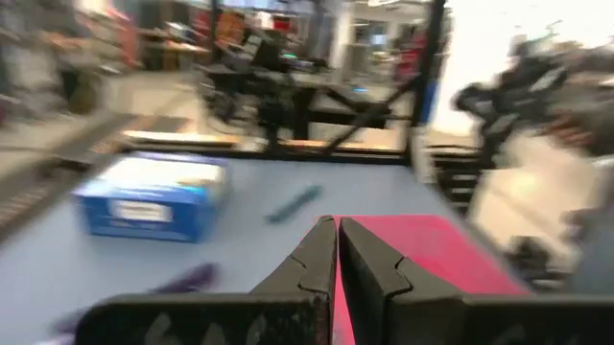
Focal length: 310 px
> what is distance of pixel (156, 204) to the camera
0.429 metres
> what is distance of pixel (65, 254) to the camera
0.405 metres
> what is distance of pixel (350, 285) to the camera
0.086 metres
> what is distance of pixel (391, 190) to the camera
0.651 metres
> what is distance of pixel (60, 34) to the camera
3.454 metres
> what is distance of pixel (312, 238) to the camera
0.086 metres
